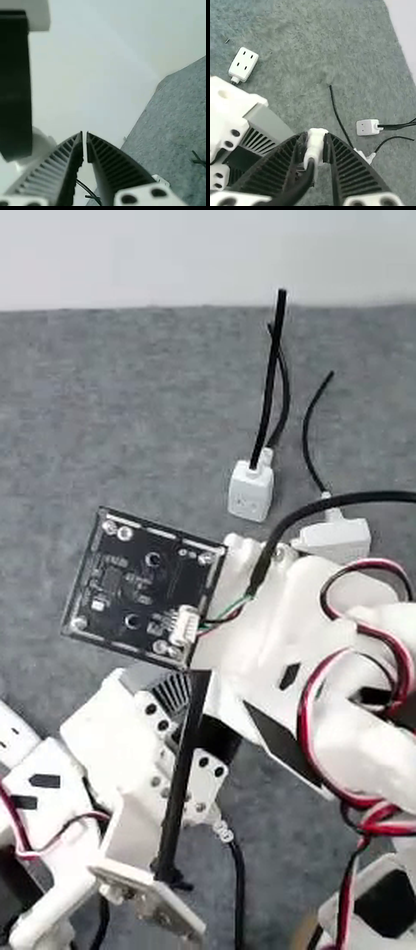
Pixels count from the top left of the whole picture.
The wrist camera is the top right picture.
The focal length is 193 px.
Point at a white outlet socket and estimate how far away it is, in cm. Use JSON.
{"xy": [244, 65], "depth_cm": 30.5}
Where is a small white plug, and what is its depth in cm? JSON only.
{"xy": [316, 148], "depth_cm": 11.9}
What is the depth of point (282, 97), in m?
0.34
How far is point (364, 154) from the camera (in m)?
0.40
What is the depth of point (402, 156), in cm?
44.2
